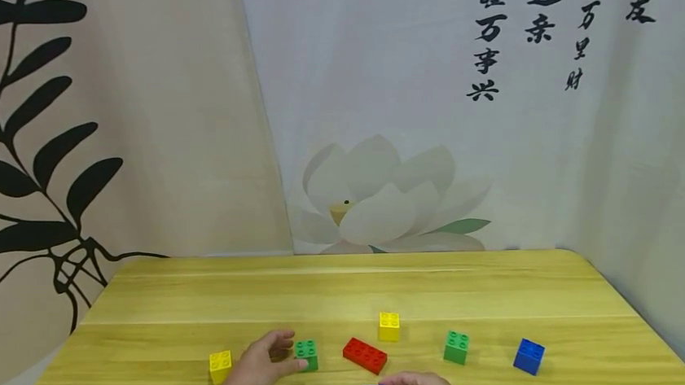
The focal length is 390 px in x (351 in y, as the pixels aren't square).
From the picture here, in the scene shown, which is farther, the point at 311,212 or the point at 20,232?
the point at 311,212

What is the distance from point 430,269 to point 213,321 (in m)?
0.434

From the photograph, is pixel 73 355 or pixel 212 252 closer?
pixel 73 355

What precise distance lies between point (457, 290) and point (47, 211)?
2.405 feet

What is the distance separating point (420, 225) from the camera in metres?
0.835

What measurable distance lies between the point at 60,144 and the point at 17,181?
0.106m

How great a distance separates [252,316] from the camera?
0.700 m

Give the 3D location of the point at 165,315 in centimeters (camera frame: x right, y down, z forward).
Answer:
(-32.2, 24.8, 70.0)

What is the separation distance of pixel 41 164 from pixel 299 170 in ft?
1.418

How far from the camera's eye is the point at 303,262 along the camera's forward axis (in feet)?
2.739

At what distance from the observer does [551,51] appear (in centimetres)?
62.7

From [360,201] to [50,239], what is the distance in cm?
55.1

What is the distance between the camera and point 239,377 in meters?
0.502

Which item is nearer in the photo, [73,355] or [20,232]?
[20,232]

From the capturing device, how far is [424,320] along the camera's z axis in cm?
70.1

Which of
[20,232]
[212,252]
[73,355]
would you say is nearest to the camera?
[20,232]

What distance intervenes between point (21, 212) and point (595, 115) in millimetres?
947

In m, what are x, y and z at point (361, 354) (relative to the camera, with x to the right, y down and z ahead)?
(0.028, 0.278, 0.623)

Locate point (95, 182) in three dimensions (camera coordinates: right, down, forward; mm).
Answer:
(-467, -20, 704)

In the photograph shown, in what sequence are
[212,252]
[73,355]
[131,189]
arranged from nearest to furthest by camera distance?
[73,355]
[131,189]
[212,252]

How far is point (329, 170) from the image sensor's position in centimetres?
73.9

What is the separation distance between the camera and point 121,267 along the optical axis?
818mm

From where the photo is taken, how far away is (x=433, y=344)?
0.661 m
